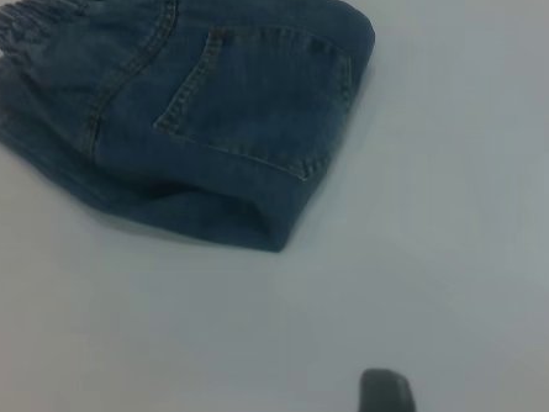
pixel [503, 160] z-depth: 55 cm.
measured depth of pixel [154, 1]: 57 cm.
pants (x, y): [185, 103]
